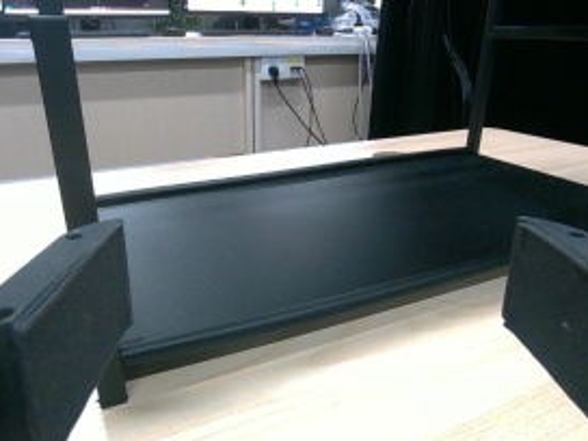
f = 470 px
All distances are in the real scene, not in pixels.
distance between the spot at pixel (284, 5) and the spot at pixel (202, 130)	78 centimetres.
the spot at pixel (202, 130) depth from viewpoint	161 centimetres.
the spot at pixel (437, 33) to the spot at pixel (215, 143) dist	81 centimetres.
the spot at pixel (284, 5) camera distance	200 centimetres.
closer to camera (the spot at pixel (515, 182) vs the spot at pixel (215, 143))	The spot at pixel (515, 182).
the spot at pixel (247, 11) ↔ the spot at pixel (228, 14) distance	9 centimetres.
range to the spot at pixel (437, 33)	143 centimetres.
